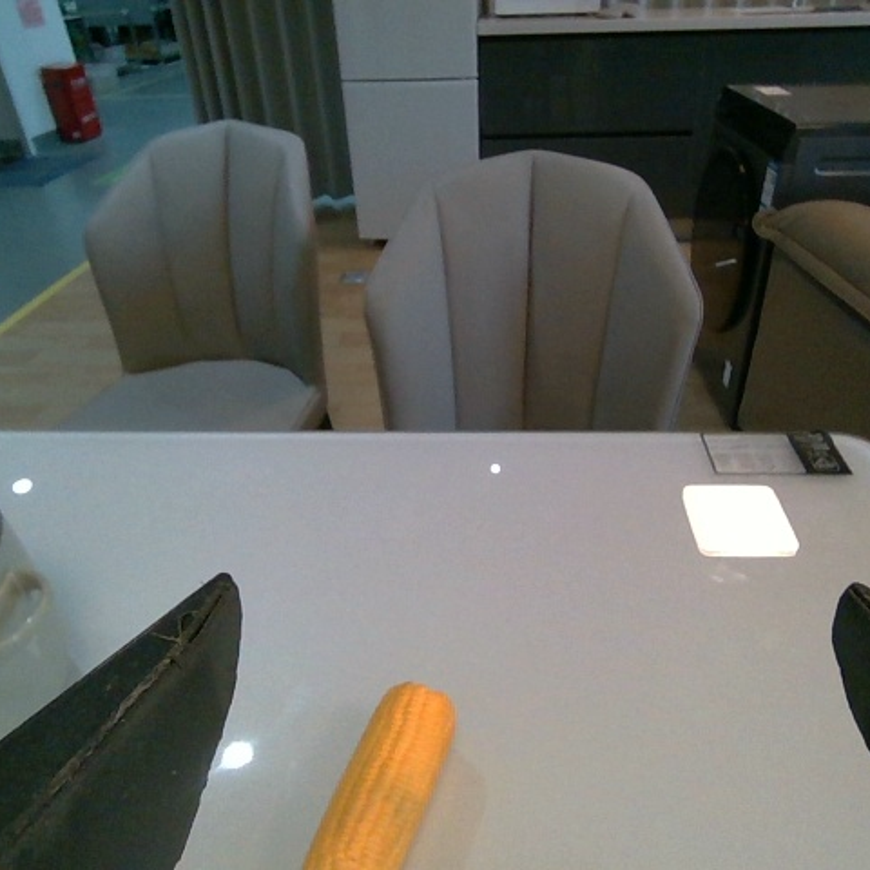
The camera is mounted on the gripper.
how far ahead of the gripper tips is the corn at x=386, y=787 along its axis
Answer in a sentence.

Measured along the approach axis, the fingertips are short of the corn at x=386, y=787 by 16.1 cm.

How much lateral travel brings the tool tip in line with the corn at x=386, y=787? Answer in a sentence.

To line the gripper up with the corn at x=386, y=787, it needs to move 5.6 cm left.

